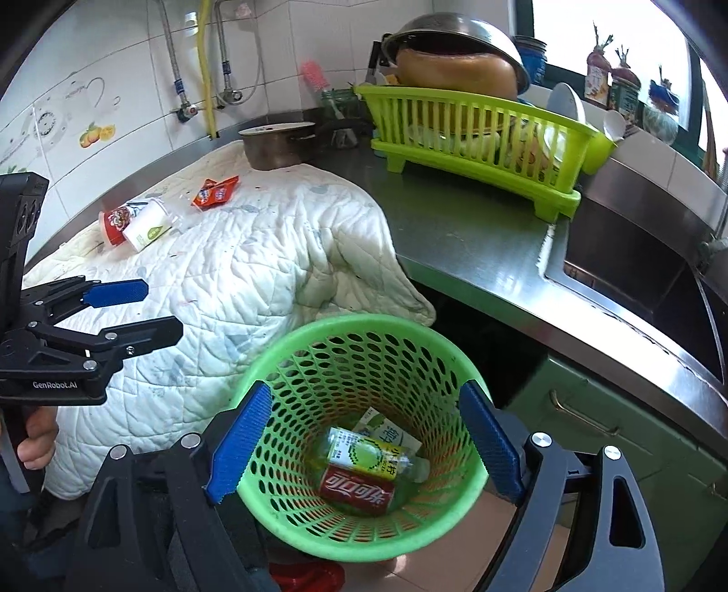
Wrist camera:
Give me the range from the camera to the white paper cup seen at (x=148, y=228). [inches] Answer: 14.4 in
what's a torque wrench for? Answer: it tightens bolts or nuts to a set amount of turning force.
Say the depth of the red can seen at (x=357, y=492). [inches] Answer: 13.7 in
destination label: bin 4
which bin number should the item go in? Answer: it should go in bin 4.
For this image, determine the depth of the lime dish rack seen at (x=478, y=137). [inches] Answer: 14.1 in
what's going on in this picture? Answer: a gripper with blue pads is held over a green plastic basket with some packaging in it, next to a kitchen counter with a dish rack and a sink.
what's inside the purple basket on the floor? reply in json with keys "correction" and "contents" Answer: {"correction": "the basket is green, not purple", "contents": "a few pieces of packaging, including one with a yellow-green label and a red one"}
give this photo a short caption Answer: gripper over a basket in a kitchen
